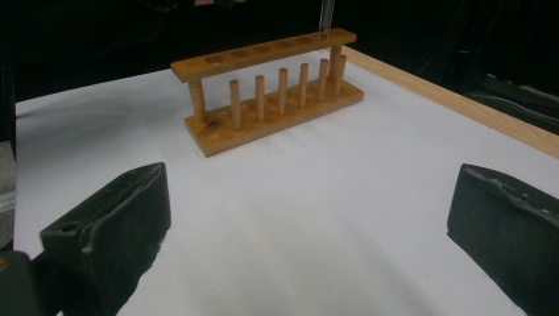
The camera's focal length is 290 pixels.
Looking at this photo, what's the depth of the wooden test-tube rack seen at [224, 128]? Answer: Approximately 33 centimetres
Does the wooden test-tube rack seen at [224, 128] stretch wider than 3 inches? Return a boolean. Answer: True
